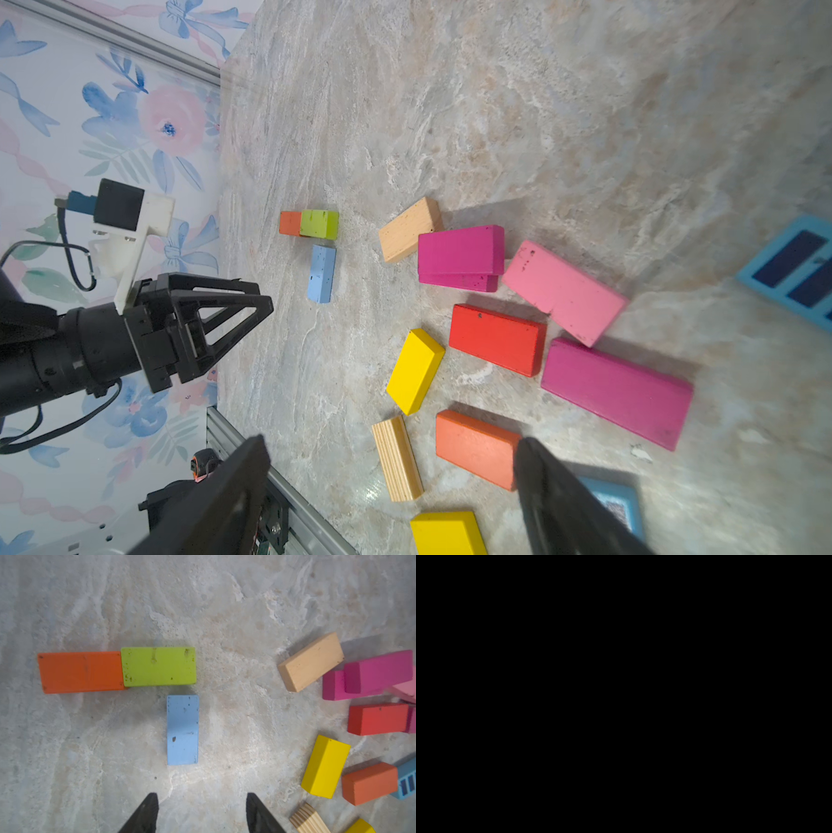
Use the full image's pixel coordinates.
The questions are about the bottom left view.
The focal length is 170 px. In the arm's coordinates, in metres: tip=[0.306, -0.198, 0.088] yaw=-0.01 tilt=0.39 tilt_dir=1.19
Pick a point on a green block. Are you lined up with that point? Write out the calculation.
Green block: pixel (158, 667)
Spot straight below the gripper: (193, 756)
Offset right in the picture ≈ -0.029 m
Offset up in the picture ≈ 0.075 m
Picture right, in the arm's axes = (cos(yaw), sin(yaw)) = (cos(-0.01), sin(-0.01)) = (1.000, -0.010)
Picture up, in the arm's axes = (-sin(yaw), cos(yaw)) = (0.010, 1.000)
Move = offset right * picture right + offset up * picture up = -0.029 * (1.000, -0.010) + 0.075 * (0.010, 1.000) = (-0.028, 0.075) m
Goal = tip + move = (0.306, -0.198) + (-0.028, 0.075) = (0.278, -0.123) m
Length of the move = sqrt((-0.028)^2 + 0.075^2) = 0.080 m
Lined up (within 0.02 m)? 0.080 >= 0.02, so no
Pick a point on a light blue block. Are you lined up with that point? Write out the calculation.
Light blue block: pixel (183, 730)
Spot straight below the gripper: (193, 756)
Offset right in the picture ≈ -0.008 m
Offset up in the picture ≈ 0.023 m
Picture right, in the arm's axes = (cos(yaw), sin(yaw)) = (cos(-0.01), sin(-0.01)) = (1.000, -0.010)
Picture up, in the arm's axes = (-sin(yaw), cos(yaw)) = (0.010, 1.000)
Move = offset right * picture right + offset up * picture up = -0.008 * (1.000, -0.010) + 0.023 * (0.010, 1.000) = (-0.008, 0.023) m
Goal = tip + move = (0.306, -0.198) + (-0.008, 0.023) = (0.298, -0.175) m
Length of the move = sqrt((-0.008)^2 + 0.023^2) = 0.024 m
Lined up (within 0.02 m)? 0.024 >= 0.02, so no
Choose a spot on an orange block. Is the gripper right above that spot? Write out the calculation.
Orange block: pixel (80, 672)
Spot straight below the gripper: (193, 756)
Offset right in the picture ≈ -0.089 m
Offset up in the picture ≈ 0.071 m
Picture right, in the arm's axes = (cos(yaw), sin(yaw)) = (cos(-0.01), sin(-0.01)) = (1.000, -0.010)
Picture up, in the arm's axes = (-sin(yaw), cos(yaw)) = (0.010, 1.000)
Move = offset right * picture right + offset up * picture up = -0.089 * (1.000, -0.010) + 0.071 * (0.010, 1.000) = (-0.088, 0.072) m
Goal = tip + move = (0.306, -0.198) + (-0.088, 0.072) = (0.218, -0.126) m
Length of the move = sqrt((-0.088)^2 + 0.072^2) = 0.114 m
Lined up (within 0.02 m)? 0.114 >= 0.02, so no
